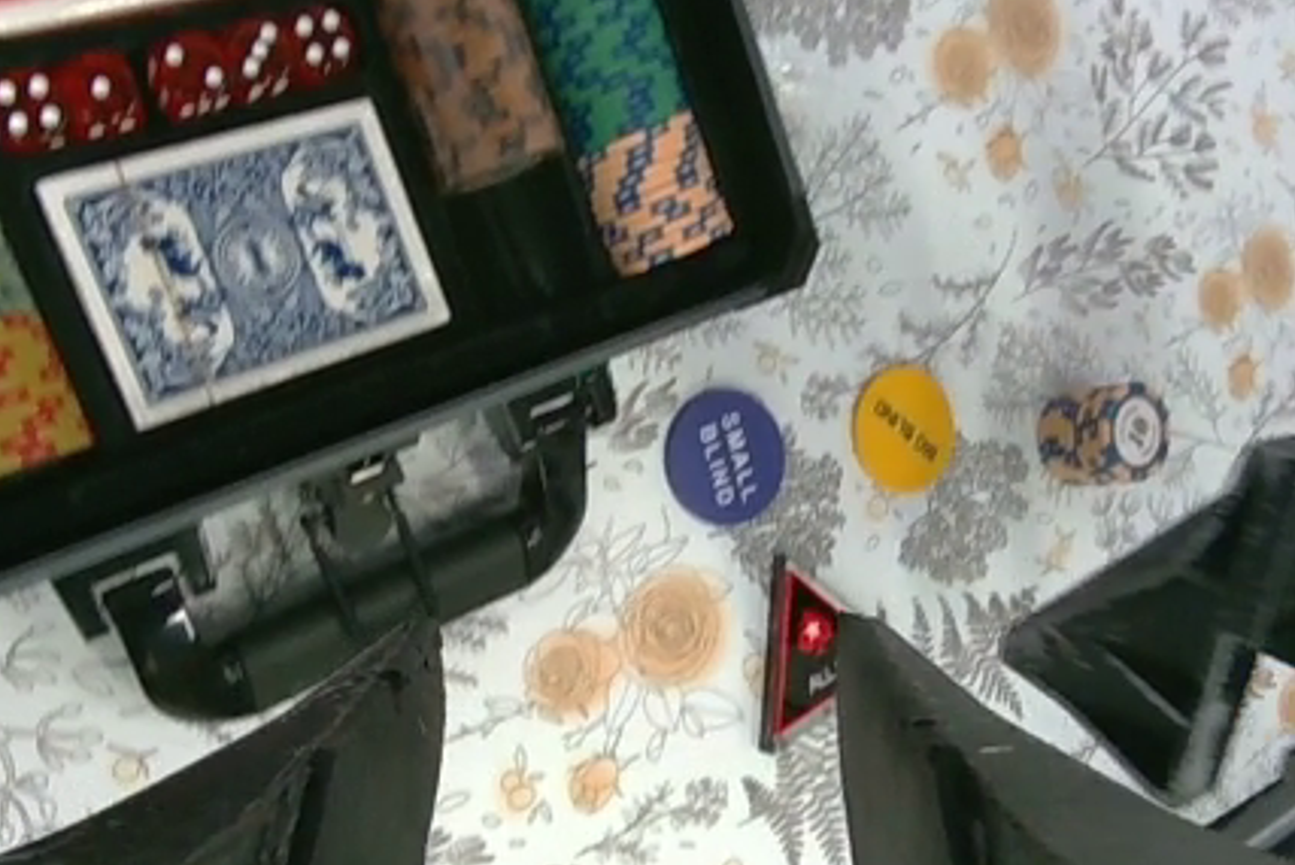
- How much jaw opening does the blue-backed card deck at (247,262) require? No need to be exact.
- 9 cm
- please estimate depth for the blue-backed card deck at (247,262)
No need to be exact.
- 31 cm
